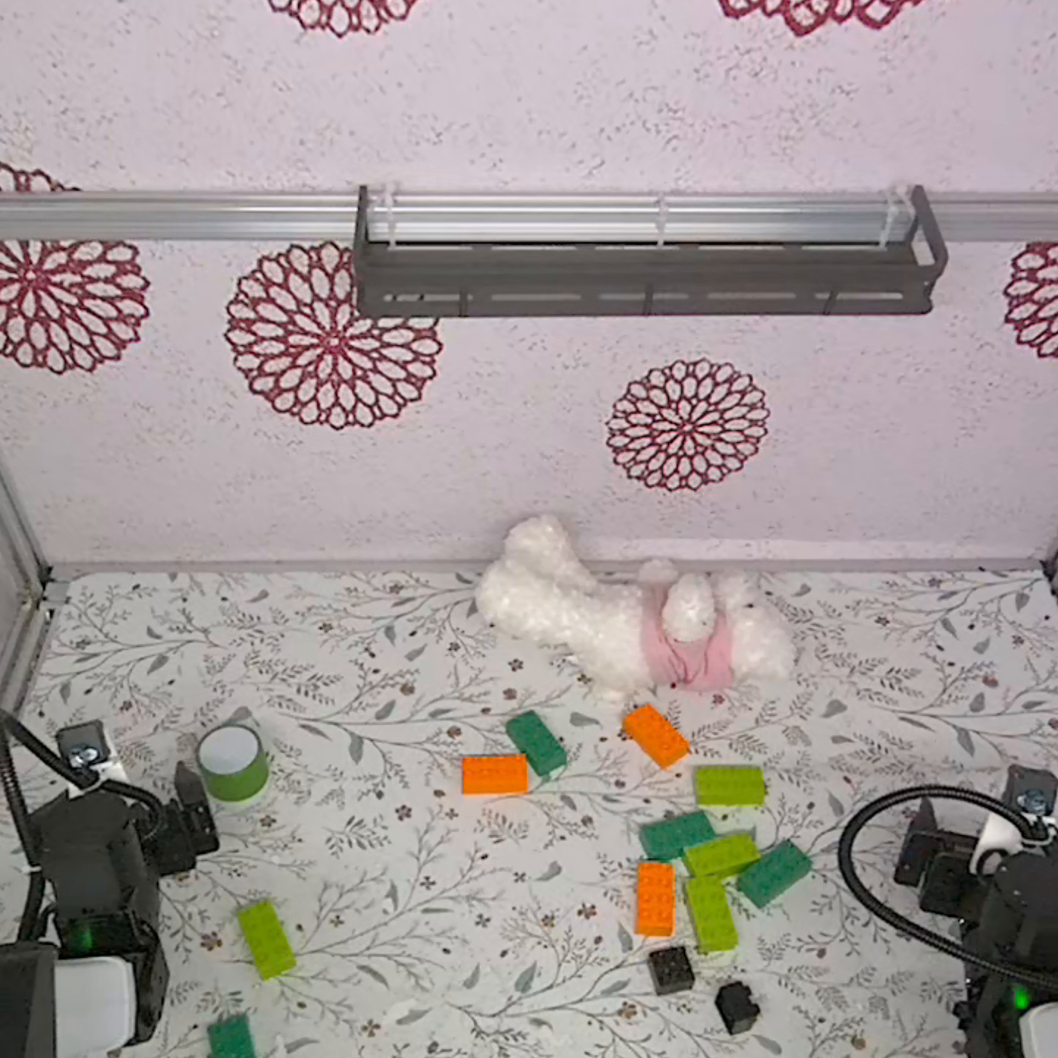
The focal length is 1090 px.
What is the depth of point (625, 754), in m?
1.08
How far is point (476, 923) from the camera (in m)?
0.96
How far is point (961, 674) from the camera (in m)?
1.15
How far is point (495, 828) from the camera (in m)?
1.02
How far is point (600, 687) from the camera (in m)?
1.11
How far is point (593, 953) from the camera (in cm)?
94.7
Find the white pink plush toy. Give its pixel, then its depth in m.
(655, 628), 1.047 m
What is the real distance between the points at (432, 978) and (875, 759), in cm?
48.6
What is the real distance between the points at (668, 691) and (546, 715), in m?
0.13
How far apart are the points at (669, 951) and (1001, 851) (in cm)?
27.7
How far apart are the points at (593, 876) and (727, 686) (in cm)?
26.1
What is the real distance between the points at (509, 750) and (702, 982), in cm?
29.0
